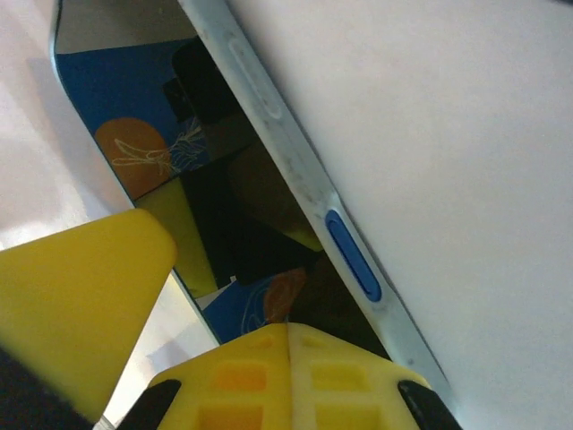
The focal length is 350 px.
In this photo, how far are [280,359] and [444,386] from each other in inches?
1.49

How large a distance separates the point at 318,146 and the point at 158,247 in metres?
0.04

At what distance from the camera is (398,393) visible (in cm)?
6.0

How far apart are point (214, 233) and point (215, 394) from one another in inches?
1.96

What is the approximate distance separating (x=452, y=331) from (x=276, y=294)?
4.5 cm

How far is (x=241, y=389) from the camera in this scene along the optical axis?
7.2 cm

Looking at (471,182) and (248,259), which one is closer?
(471,182)

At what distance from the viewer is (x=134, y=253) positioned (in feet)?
0.24

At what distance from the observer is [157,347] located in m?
0.20

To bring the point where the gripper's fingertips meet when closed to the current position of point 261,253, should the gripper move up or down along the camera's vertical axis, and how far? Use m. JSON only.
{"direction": "up", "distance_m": 0.023}

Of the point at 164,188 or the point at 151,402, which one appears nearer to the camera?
the point at 151,402

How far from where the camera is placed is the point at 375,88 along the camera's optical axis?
0.205 feet

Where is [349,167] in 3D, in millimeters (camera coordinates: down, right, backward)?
(-10, 13, -72)

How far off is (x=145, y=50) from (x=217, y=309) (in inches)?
3.03

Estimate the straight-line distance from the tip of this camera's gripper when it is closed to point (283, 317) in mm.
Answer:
8

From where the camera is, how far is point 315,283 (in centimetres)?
8.7

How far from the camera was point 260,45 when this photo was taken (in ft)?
0.24

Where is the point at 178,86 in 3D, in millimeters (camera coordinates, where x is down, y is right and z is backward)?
(-33, -27, -90)

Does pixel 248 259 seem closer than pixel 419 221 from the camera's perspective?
No

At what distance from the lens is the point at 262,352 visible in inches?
2.94

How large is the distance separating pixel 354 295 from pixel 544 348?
35 millimetres

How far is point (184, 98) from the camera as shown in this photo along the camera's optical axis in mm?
91

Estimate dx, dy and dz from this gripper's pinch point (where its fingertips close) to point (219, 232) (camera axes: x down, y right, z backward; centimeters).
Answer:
(-2.9, -2.0, -0.7)

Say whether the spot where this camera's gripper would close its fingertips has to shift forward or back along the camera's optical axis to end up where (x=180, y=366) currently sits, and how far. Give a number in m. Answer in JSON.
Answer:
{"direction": "back", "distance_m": 0.025}

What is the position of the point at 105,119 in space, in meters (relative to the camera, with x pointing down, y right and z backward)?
(-0.030, -0.057, -0.111)
